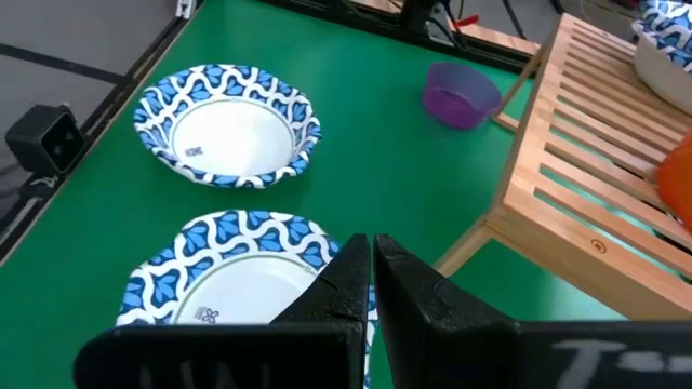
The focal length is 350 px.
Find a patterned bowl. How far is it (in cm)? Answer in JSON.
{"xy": [227, 123], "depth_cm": 40.6}
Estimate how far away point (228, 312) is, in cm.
27.7
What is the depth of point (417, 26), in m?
0.653
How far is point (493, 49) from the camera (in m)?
0.713
